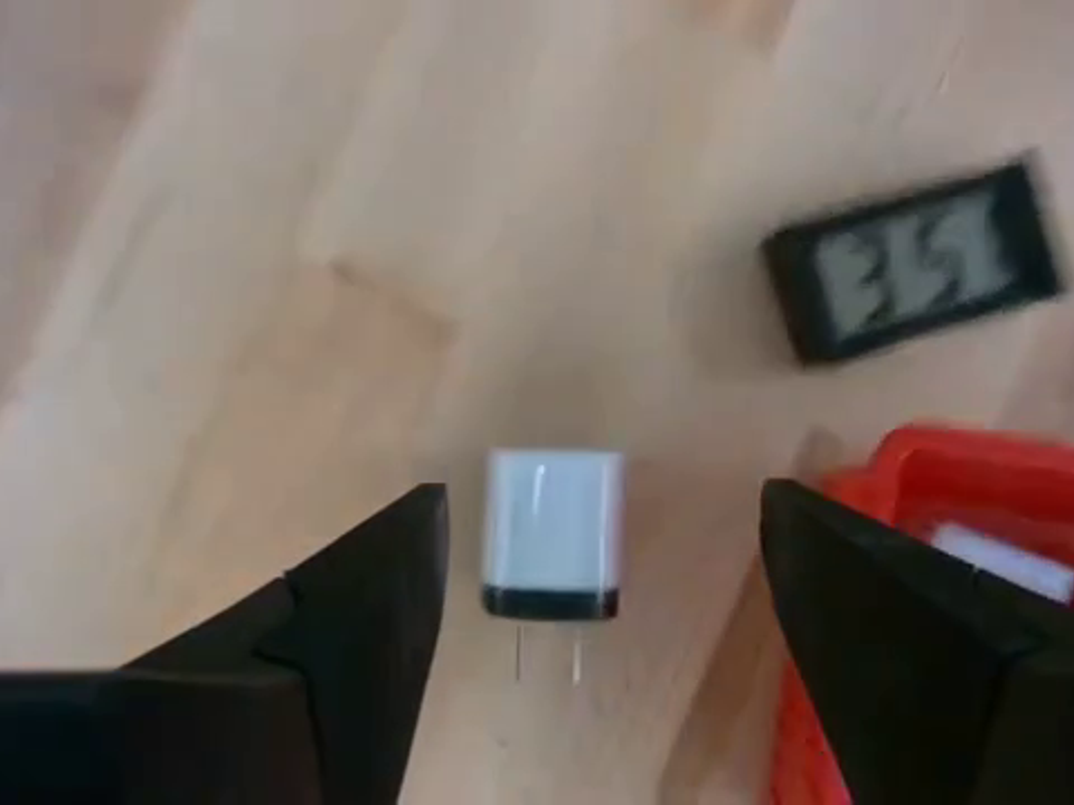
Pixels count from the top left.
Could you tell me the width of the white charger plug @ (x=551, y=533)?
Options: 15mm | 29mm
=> 29mm
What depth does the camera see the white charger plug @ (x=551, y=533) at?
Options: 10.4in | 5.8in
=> 5.8in
